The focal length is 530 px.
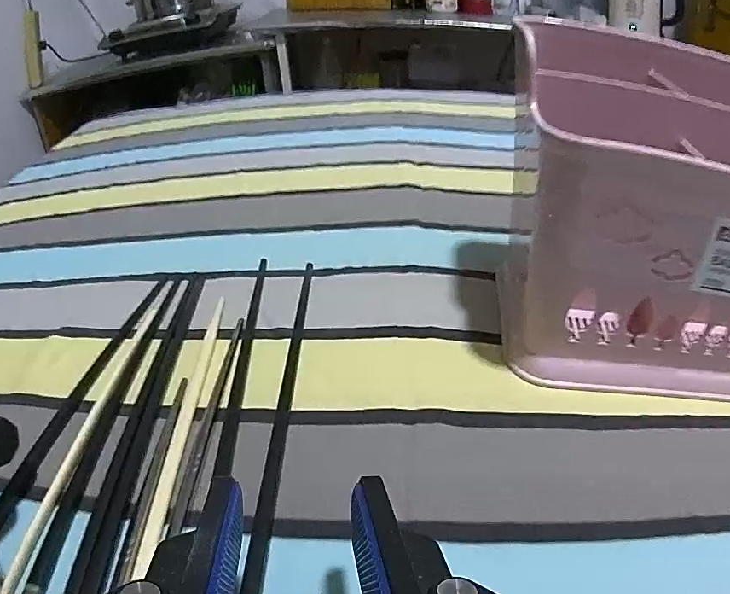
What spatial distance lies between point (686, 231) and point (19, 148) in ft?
5.12

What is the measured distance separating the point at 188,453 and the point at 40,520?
0.07 metres

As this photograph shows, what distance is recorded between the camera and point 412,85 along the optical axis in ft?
5.04

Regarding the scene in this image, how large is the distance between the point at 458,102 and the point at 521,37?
1.365 feet

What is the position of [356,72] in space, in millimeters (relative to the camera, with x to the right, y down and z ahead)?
(-7, -698, 1524)

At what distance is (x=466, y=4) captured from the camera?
1.38 metres

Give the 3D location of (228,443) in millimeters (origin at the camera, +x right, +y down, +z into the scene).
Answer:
(-55, 59, 200)

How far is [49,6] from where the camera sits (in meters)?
1.23

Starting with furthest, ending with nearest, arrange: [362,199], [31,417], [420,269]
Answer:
[362,199]
[420,269]
[31,417]

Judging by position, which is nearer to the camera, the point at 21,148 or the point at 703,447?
the point at 703,447

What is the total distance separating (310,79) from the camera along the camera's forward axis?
1.48 meters

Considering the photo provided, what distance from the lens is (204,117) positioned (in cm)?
58.4

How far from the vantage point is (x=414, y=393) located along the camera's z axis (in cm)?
21.9

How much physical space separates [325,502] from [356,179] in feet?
0.90

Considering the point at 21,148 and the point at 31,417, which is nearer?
the point at 31,417

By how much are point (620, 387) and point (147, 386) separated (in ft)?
0.71

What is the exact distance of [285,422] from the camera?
0.21 m

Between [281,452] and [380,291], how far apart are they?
11.2cm

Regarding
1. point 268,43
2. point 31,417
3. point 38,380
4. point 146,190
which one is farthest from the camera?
point 268,43

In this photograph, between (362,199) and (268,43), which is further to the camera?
(268,43)

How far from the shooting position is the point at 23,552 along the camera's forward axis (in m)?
0.15

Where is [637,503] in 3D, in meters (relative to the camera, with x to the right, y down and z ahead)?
(0.107, 0.074, 0.170)

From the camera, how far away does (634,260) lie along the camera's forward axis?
18.4 cm
